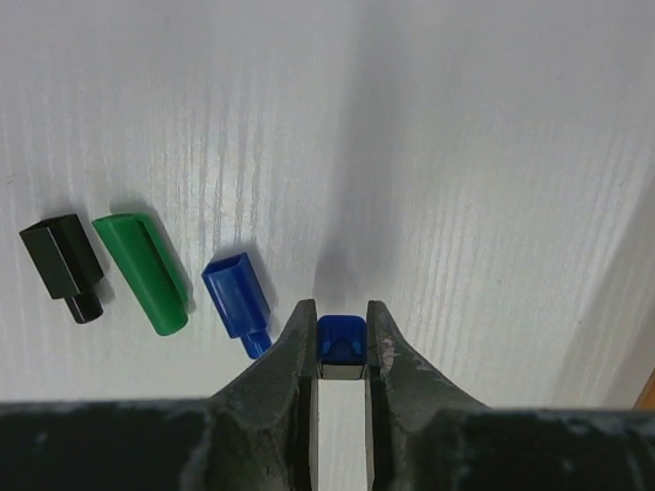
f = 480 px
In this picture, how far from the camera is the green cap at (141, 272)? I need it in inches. Roughly 5.8in from the viewpoint.
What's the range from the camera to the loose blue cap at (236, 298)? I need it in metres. Approximately 0.149m.
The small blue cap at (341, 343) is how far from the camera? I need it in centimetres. 12.2cm from the camera.
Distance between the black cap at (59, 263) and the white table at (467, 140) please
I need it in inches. About 5.0in apart.
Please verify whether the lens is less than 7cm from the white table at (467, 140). no
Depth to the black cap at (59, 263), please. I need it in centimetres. About 14.7cm.
